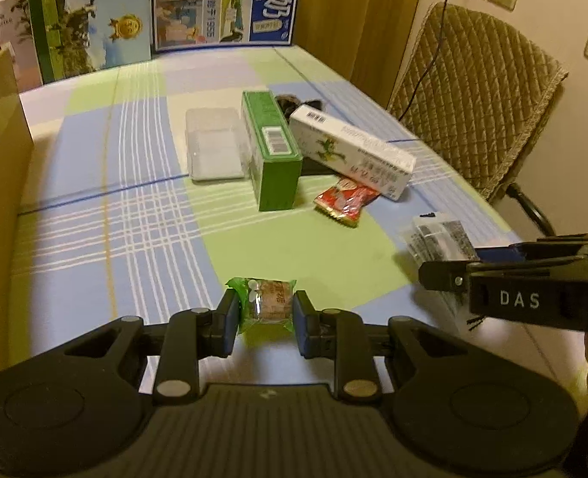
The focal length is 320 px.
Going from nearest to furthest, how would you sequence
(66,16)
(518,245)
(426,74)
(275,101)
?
1. (518,245)
2. (275,101)
3. (66,16)
4. (426,74)

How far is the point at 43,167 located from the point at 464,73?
2.878ft

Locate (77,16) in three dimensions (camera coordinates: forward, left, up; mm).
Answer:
(320, 333, 347)

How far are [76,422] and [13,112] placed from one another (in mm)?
334

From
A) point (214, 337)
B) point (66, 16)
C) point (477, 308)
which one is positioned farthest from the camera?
point (66, 16)

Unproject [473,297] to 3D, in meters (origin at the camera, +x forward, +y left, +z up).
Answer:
(0.130, -0.084, -0.028)

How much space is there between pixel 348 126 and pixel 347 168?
0.04m

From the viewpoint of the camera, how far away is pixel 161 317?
0.19 metres

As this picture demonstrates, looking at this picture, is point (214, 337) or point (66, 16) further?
point (66, 16)

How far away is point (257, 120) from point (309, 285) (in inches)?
5.69

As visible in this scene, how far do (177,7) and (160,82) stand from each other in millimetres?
180

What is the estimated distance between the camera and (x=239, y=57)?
1.639ft

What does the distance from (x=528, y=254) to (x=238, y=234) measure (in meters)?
0.22

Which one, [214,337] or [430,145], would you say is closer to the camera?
[214,337]

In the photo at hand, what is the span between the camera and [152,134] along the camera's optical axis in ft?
1.04

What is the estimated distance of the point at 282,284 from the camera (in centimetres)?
15.7

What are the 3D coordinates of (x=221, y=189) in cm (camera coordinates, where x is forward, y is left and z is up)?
(28.0, 6.5, 4.4)

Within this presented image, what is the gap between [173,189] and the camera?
0.27 metres

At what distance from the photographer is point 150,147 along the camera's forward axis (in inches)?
11.89

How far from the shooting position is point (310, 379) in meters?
0.18

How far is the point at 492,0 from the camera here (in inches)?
20.60

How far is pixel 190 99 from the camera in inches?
14.84

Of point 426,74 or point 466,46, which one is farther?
point 426,74
